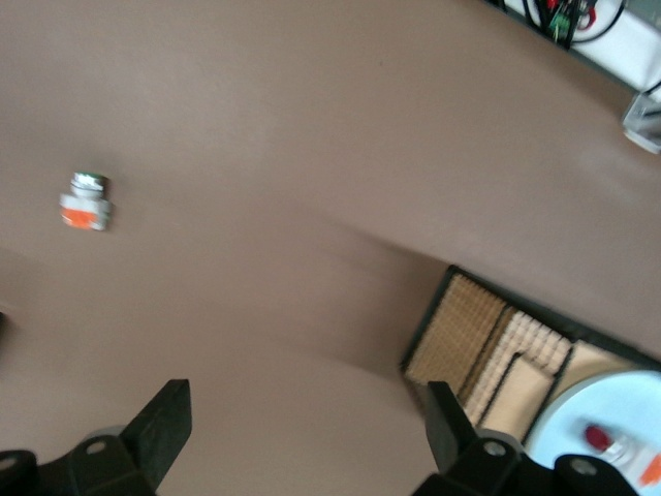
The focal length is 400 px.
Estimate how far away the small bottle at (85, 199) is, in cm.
46.5
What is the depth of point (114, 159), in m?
0.472
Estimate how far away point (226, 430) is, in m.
0.542
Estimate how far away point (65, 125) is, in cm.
46.2
